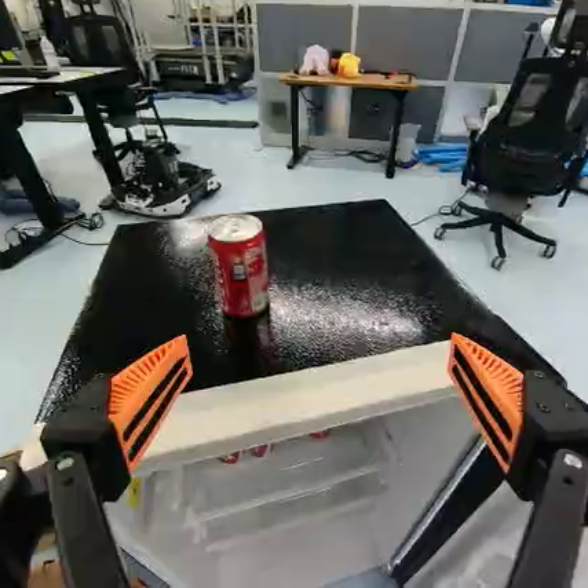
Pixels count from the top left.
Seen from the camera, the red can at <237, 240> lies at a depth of 319 mm.
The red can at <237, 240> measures 52 mm across.
